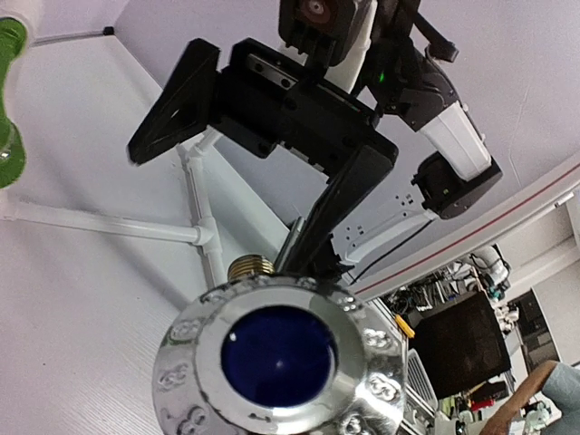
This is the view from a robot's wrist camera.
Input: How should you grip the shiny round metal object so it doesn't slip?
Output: Firmly, by its outer rim.
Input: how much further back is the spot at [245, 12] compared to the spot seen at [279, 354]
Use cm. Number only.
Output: 50.4
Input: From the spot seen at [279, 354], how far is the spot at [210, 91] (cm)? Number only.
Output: 15.4
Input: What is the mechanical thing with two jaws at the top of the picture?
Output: It is a robot arm with a black gripper.
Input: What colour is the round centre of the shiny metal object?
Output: The centre is dark blue.
